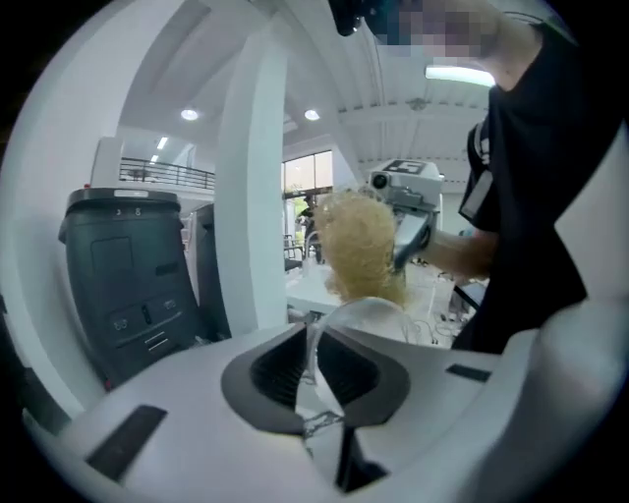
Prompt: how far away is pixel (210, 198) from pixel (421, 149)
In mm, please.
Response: I get 6587 millimeters.

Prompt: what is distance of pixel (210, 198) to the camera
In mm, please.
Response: Looks like 4749 millimeters.

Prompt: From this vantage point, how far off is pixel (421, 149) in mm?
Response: It's 2369 millimeters away.

